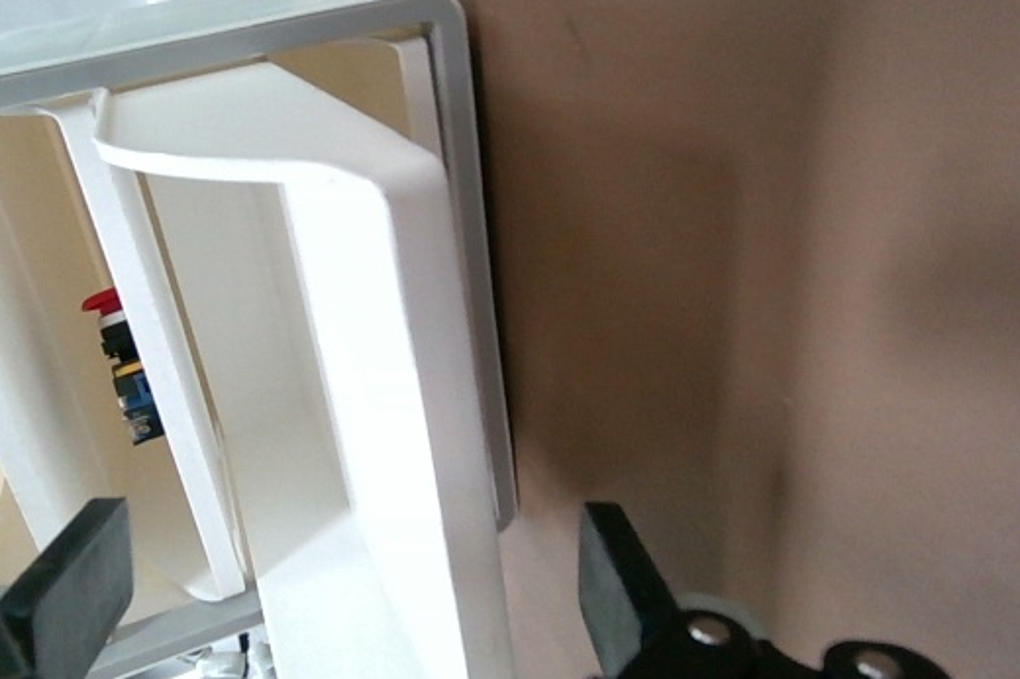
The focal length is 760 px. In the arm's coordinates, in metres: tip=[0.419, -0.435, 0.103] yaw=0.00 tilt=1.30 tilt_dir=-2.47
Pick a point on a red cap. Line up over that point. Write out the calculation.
Red cap: at (122, 365)
Spot straight below the gripper: (451, 509)
Gap right in the picture ~ -0.186 m
Gap up in the picture ~ -0.121 m (measured parallel to the ground, though from here the point appears above the landing spot)
Picture right, in the arm's axes = (cos(yaw), sin(yaw)) = (cos(0.00), sin(0.00)) = (1.000, 0.000)
Picture up, in the arm's axes = (-sin(yaw), cos(yaw)) = (0.000, 1.000)
Move = gap right * picture right + gap up * picture up = -0.186 * (1.000, 0.000) + (-0.121) * (0.000, 1.000) = (-0.186, -0.121) m
Target = tip + move = (0.419, -0.435) + (-0.186, -0.121) = (0.233, -0.556) m
Distance to move = sqrt((-0.186)**2 + (-0.121)**2) = 0.222 m
Lined up before moving (within 0.02 m)? 0.222 >= 0.02, so no
